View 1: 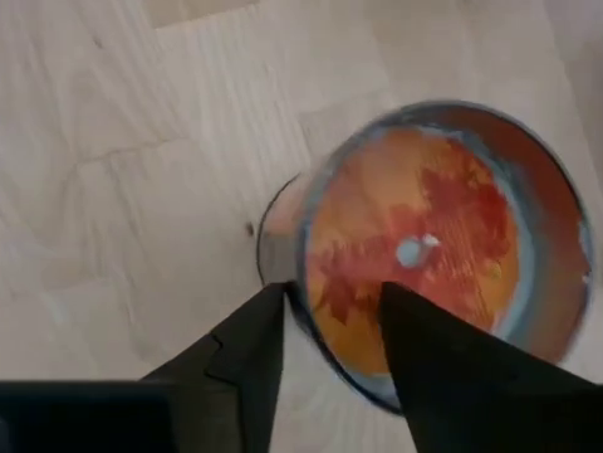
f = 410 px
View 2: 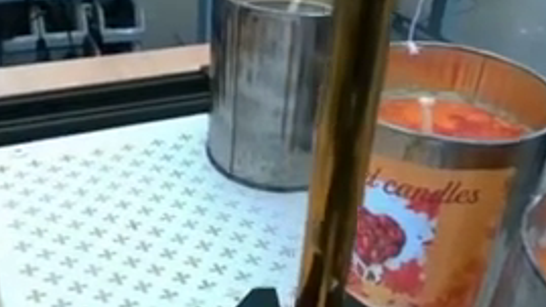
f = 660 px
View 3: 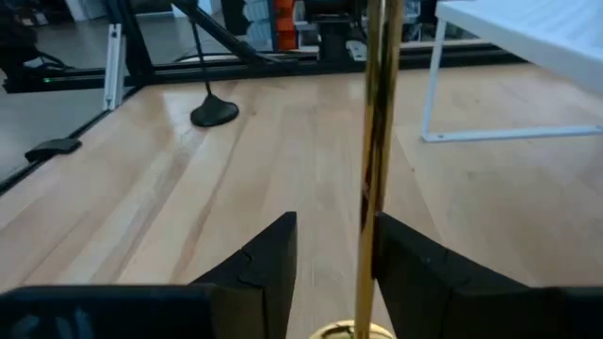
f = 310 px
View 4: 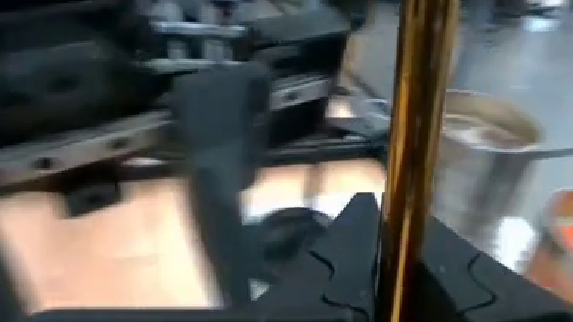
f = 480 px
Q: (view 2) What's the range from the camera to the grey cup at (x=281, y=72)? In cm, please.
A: The distance between the lens and the grey cup at (x=281, y=72) is 28.5 cm.
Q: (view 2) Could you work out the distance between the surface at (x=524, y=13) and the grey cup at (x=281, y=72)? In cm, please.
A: The 3D distance between the surface at (x=524, y=13) and the grey cup at (x=281, y=72) comes to 354.5 cm.
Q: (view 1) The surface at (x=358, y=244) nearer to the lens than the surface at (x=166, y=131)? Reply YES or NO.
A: YES
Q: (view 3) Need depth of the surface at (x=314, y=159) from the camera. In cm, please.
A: In camera coordinates, the surface at (x=314, y=159) has a depth of 32.5 cm.
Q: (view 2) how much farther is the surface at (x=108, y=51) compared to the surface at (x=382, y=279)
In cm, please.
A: Along the optical axis, the surface at (x=108, y=51) is offset behind the surface at (x=382, y=279) by 198.6 cm.
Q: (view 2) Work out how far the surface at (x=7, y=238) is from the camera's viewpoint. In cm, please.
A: From where the picture was taken, the surface at (x=7, y=238) is about 27.0 cm away.
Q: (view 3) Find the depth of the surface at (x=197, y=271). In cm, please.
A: The z-distance from the camera to the surface at (x=197, y=271) is 21.7 cm.
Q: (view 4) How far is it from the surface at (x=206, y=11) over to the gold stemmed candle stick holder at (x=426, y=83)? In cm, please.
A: As the crow flies, the surface at (x=206, y=11) to the gold stemmed candle stick holder at (x=426, y=83) is 214.9 cm.
